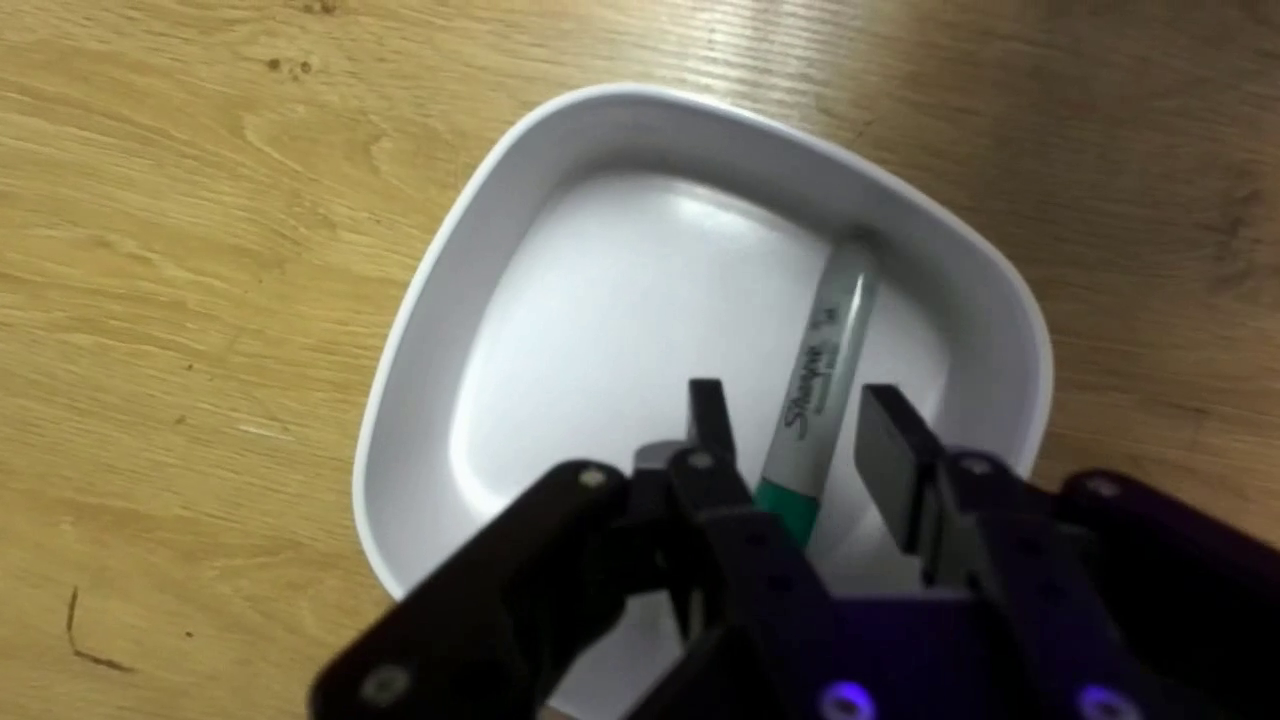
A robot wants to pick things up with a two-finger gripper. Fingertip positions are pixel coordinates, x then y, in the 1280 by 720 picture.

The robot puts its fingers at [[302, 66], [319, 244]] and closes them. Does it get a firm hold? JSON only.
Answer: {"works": false, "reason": "misses"}

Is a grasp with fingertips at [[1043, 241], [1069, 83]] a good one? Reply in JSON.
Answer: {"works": false, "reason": "misses"}

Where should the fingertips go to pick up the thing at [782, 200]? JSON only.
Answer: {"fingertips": [[637, 200], [653, 45]]}

